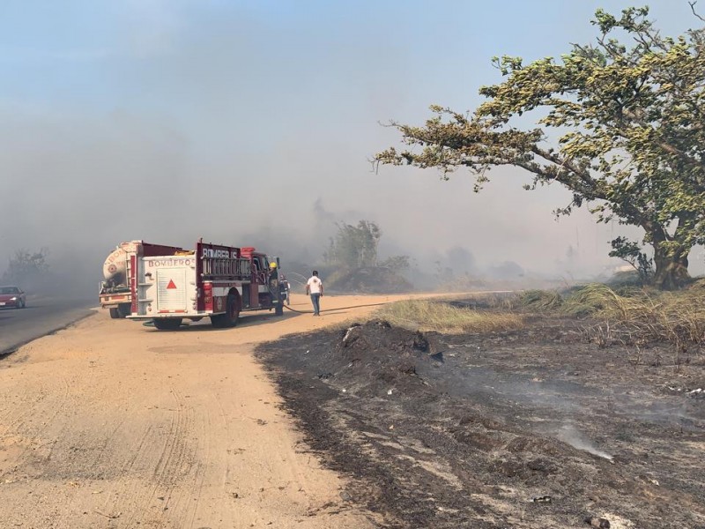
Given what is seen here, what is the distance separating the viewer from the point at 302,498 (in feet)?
14.2

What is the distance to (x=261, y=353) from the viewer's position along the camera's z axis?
12891 millimetres

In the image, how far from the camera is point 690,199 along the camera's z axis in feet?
51.8

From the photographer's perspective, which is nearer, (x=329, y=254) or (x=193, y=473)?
(x=193, y=473)

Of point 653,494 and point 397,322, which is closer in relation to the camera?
point 653,494

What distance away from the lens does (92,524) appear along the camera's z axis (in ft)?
12.6

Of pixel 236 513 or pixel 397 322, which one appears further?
pixel 397 322

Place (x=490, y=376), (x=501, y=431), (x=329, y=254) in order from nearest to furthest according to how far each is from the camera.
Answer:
(x=501, y=431), (x=490, y=376), (x=329, y=254)

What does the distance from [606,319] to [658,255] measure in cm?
908

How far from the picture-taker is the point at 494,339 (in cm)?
1345

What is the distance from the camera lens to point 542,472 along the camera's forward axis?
15.5ft

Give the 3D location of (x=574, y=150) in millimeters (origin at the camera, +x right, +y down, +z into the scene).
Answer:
(5915, -3046, 14656)

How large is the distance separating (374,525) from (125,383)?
21.1 feet

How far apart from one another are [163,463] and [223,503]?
1.23m

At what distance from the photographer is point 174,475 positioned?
4.86 meters

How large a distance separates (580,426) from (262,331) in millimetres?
12517

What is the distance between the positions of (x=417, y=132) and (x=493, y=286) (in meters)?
45.6

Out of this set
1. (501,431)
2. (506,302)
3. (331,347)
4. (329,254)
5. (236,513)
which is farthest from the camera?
(329,254)

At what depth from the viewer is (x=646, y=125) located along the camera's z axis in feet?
50.5

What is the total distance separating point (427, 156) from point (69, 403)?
44.9 feet

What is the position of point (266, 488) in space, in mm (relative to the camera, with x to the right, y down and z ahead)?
(-714, 1858, 4566)

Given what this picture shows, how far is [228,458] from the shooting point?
5.36m

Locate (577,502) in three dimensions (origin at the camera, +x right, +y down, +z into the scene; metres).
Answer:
(1.69, 1.79, 4.13)
